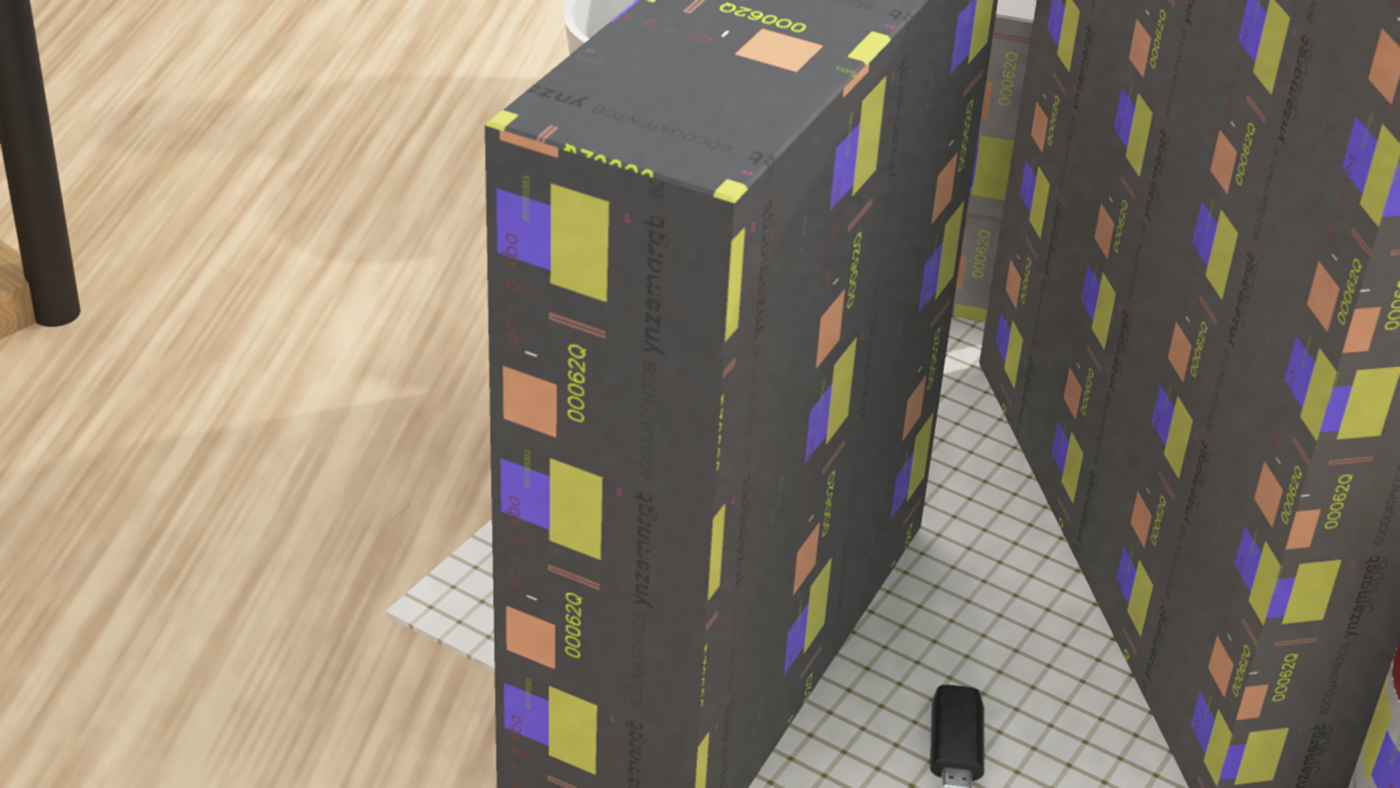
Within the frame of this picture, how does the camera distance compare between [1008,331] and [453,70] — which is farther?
[453,70]

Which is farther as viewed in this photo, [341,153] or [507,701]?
[341,153]

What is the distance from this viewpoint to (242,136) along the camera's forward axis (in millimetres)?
848

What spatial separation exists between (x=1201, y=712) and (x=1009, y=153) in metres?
0.225

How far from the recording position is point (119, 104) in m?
0.863

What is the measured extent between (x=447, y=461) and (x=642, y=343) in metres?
0.244

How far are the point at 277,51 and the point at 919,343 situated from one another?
0.414 m

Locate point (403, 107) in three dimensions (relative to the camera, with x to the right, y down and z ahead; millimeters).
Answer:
(-123, -119, 872)

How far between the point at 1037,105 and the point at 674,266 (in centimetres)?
25.5

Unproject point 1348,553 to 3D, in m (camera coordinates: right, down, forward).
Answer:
(0.161, 0.040, 0.523)

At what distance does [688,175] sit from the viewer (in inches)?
17.07

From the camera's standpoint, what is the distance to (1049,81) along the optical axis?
652mm

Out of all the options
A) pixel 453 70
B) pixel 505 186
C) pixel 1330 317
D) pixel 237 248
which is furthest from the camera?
pixel 453 70

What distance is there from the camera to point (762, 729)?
575 millimetres

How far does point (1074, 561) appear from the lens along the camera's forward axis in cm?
66.4

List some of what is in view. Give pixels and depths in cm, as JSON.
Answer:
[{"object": "plug", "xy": [957, 736], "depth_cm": 59.2}]

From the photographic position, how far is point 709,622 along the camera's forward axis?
0.501 meters

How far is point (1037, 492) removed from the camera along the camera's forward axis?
27.16 inches
